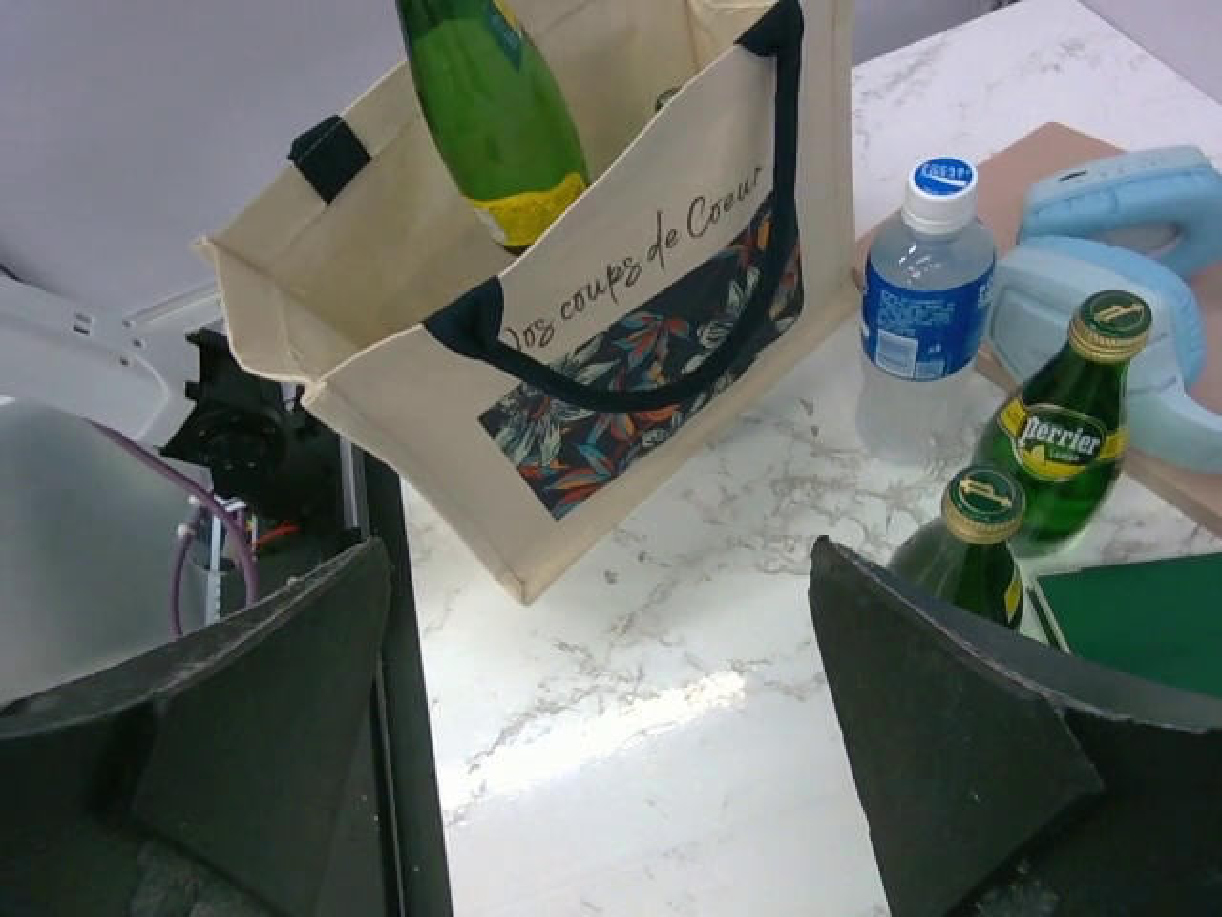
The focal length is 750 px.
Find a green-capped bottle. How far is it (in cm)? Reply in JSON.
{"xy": [493, 106], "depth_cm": 34.2}
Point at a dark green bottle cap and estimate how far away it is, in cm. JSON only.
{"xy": [1110, 333], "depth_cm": 29.5}
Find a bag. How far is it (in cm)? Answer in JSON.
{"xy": [464, 392], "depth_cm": 37.1}
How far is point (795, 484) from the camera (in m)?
0.501
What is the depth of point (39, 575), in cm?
63.1
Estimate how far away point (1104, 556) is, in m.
0.429
